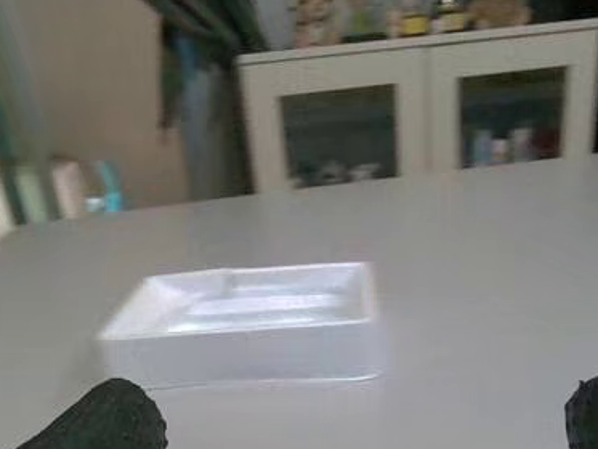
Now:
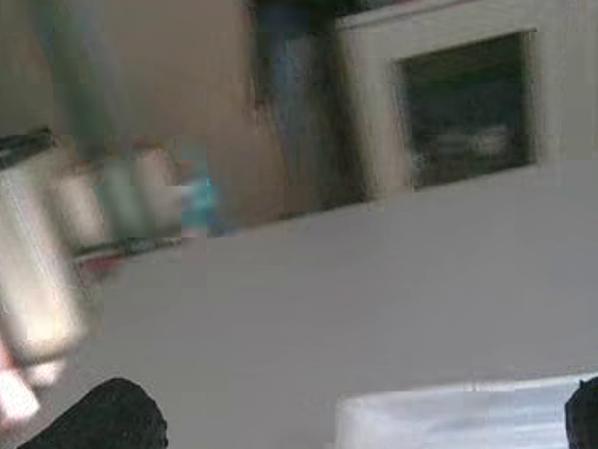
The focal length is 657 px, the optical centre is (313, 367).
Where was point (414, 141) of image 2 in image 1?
[298, 169]
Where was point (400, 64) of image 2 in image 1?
[286, 100]
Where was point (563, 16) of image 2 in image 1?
[423, 77]
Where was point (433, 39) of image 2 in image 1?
[315, 82]
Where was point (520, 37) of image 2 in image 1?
[389, 90]
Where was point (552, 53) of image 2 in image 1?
[413, 106]
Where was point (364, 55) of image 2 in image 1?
[256, 89]
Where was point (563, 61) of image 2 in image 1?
[423, 114]
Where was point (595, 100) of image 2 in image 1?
[449, 149]
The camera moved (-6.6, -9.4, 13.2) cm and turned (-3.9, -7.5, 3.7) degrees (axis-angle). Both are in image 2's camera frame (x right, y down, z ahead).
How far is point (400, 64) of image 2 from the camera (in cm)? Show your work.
In image 1: (286, 100)
Lens distortion: small
Without the rotation = (286, 100) rotated by (3.9, 7.5, -3.7) degrees = (353, 45)
Parallax in x = 353 − 400 = -47 px
Pixels from centre = 353 − 313 = 40 px
Depth = (focal length × move right − pixels from centre × move ahead) / parallax = (657 × (-6.6) − 40 × 13.2) / (-47) = (-4336.2 − 528) / (-47) = -4864.2 / (-47) = 103.5 cm
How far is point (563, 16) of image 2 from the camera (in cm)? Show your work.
In image 1: (423, 77)
Lens distortion: small
Without the rotation = (423, 77) rotated by (3.9, 7.5, -3.7) degrees = (497, 2)
Parallax in x = 497 − 563 = -66 px
Pixels from centre = 497 − 313 = 184 px
Depth = (focal length × move right − pixels from centre × move ahead) / parallax = (657 × (-6.6) − 184 × 13.2) / (-66) = (-4336.2 − 2428.8) / (-66) = -6765 / (-66) = 102.5 cm
